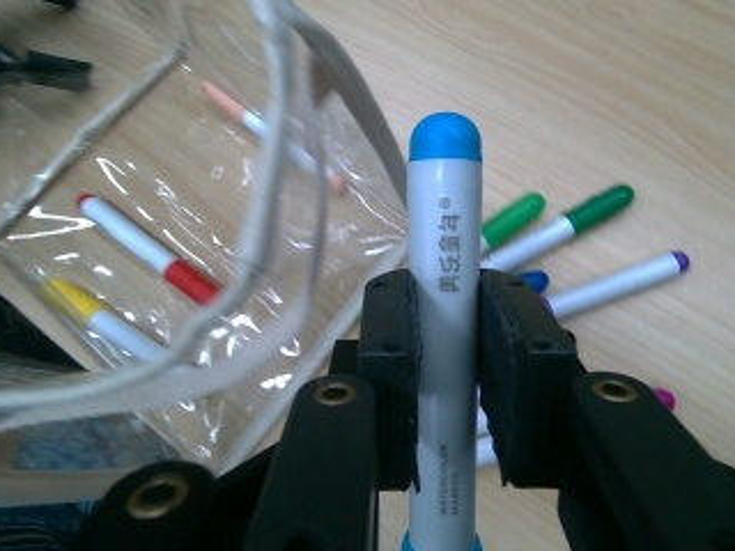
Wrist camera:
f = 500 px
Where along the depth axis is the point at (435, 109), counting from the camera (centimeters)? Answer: about 34.8 centimeters
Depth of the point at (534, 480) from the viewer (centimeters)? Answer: about 7.8 centimeters
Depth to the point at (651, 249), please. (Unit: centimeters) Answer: about 29.7 centimeters
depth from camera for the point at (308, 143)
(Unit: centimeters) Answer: about 35.2 centimeters
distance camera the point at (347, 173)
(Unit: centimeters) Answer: about 34.2 centimeters
